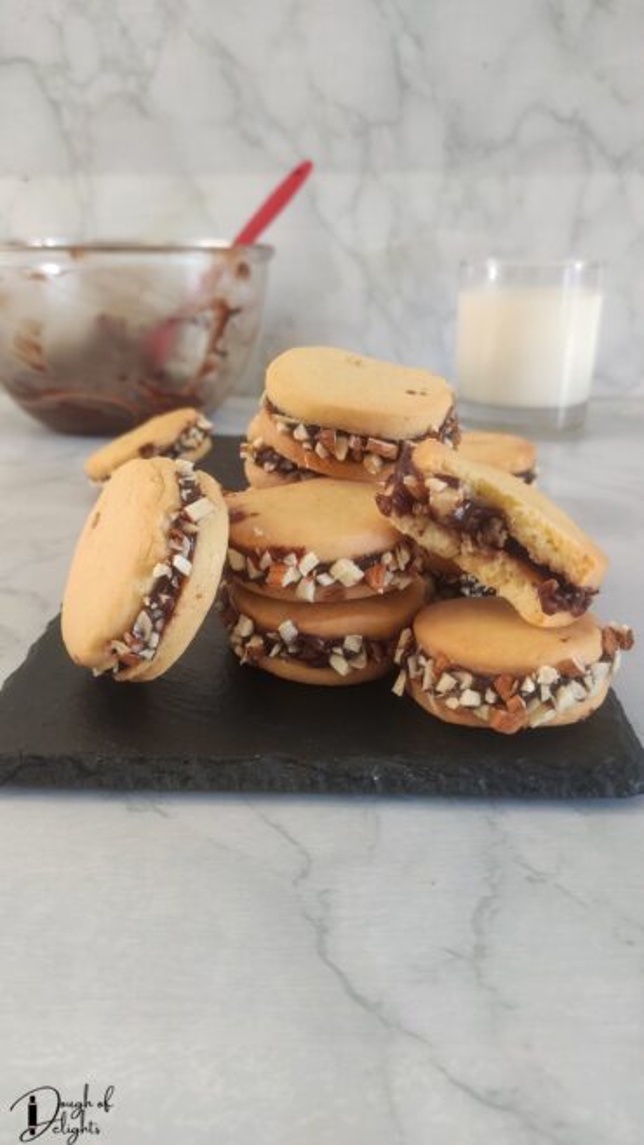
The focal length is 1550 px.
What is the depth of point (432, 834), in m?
0.40
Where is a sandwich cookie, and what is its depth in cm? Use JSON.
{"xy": [505, 665], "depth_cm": 42.0}
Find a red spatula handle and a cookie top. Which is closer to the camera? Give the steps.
Red spatula handle: at (274, 204), depth ≈ 78.7 cm
Cookie top: at (140, 564), depth ≈ 42.7 cm
Compare the depths: 42.7 < 78.7
Closer to the camera: cookie top
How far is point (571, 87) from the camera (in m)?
0.79
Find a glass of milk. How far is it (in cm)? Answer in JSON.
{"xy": [528, 341], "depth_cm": 74.8}
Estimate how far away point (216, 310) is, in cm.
74.0
